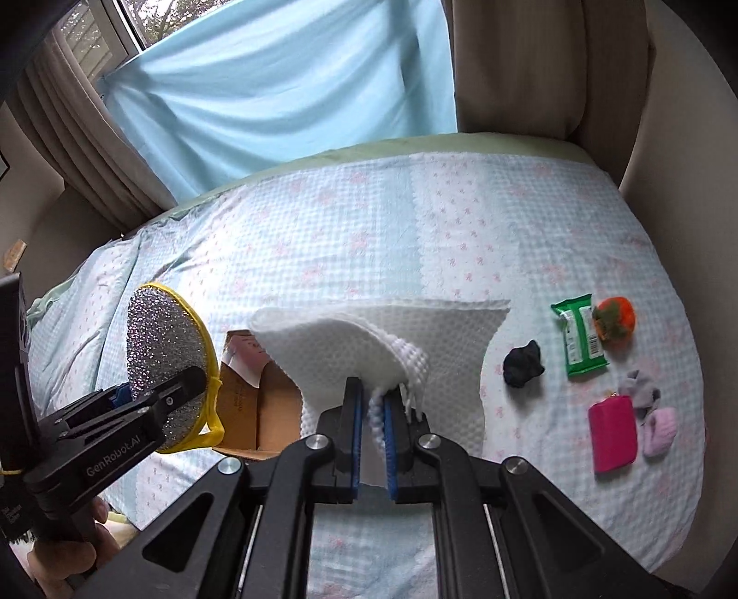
**The point at [181, 420] or the point at [592, 314], farther from camera?**
The point at [592, 314].

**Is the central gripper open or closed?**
The central gripper is nearly closed, with its jaws pinched together.

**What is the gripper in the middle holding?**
It is holding a white textured cloth.

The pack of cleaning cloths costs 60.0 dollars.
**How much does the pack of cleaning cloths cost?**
The pack costs 60.0 dollars.

**Farther one, the green wipes packet at [581, 341] or the white dimpled cloth at [429, 337]?**
The green wipes packet.

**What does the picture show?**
Robotic grippers work over a bed with a patterned cover, where there is a white textured cloth, an open cardboard box, a silver and yellow sponge-like item and several small objects, with curtains and a blue cloth behind.

**In terms of distance from the camera, does the point at [591, 389] exceed the point at [499, 253]? Reply YES or NO.**
NO.

**Which is nearer to the camera, would you say: the point at [360, 106] or the point at [316, 547]?**
The point at [316, 547].

